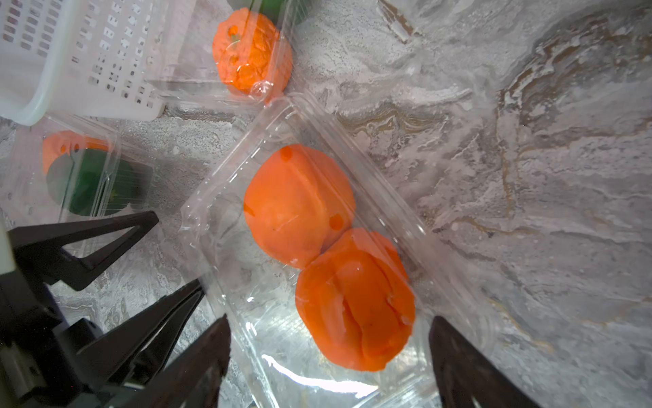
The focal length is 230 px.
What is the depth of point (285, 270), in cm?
20.7
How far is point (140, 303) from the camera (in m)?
0.276
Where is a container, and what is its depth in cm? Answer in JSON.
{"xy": [250, 284], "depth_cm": 22.0}
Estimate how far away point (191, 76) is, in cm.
27.2
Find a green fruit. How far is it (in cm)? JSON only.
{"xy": [73, 193], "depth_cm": 21.2}
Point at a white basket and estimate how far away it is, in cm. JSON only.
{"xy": [71, 44], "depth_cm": 18.1}
